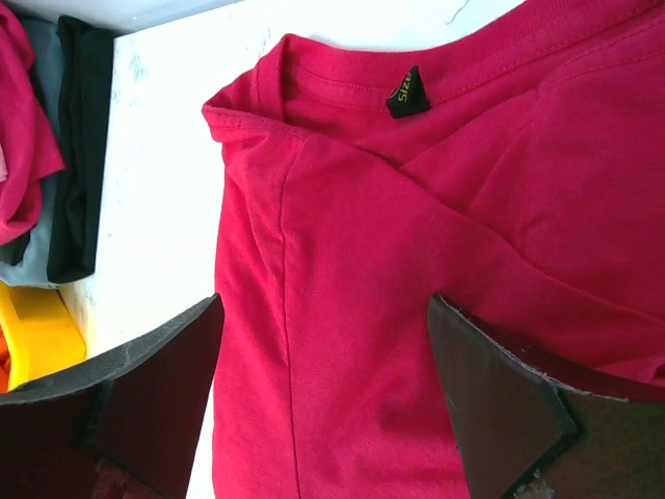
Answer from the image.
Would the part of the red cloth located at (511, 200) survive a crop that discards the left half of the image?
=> Yes.
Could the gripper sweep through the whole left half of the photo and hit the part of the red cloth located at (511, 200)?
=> No.
